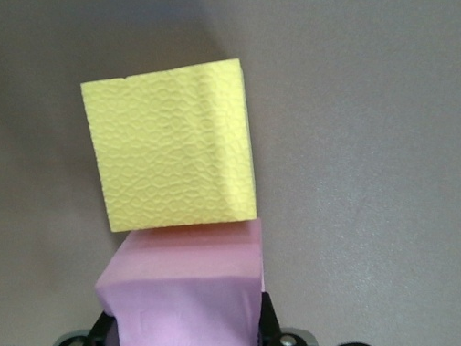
Q1. What width must the gripper clear to close on the yellow foam cube at 171,129?
A1. I'd say 5.7 centimetres.

Q2. If you measured straight from the pink block at 181,287 to the yellow foam cube at 171,129 with a ruler, what would you get?
A2. It's about 5.7 centimetres.

